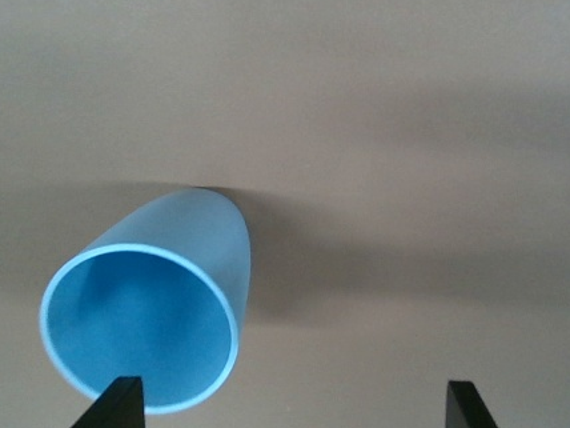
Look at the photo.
Question: Sighting down the gripper, is the cup located at column 159, row 296 within 35 mm of that line?
Options: No | Yes
Answer: No

Question: Determine the axial distance between the fingertips and the cup located at column 159, row 296.
Options: 37 mm | 66 mm | 210 mm | 117 mm
Answer: 117 mm

